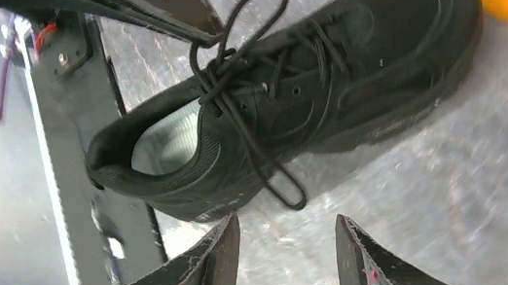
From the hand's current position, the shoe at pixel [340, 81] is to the right.
